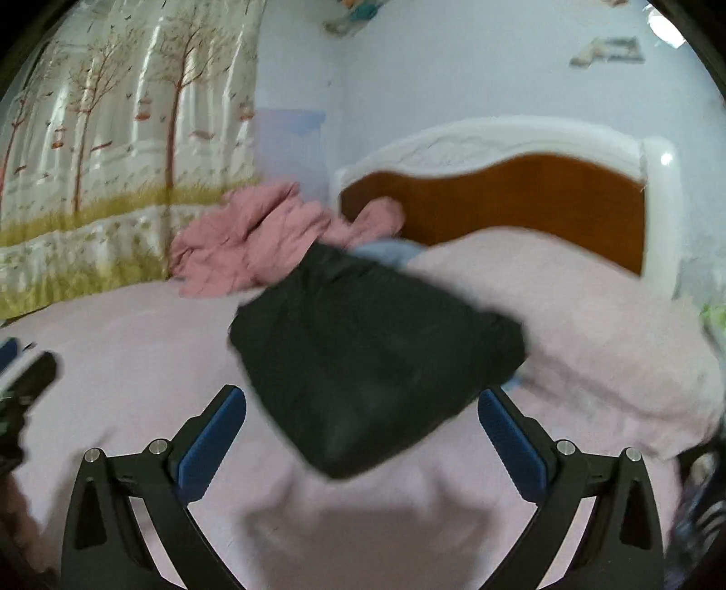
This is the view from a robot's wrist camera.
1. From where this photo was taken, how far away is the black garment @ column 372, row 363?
About 240 mm.
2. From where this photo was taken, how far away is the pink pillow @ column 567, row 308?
About 276 mm.
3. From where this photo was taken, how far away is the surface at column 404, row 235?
About 1029 mm.
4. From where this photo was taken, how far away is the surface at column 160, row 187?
About 882 mm.
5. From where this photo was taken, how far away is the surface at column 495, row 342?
About 280 mm.
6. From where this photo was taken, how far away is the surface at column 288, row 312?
About 312 mm.
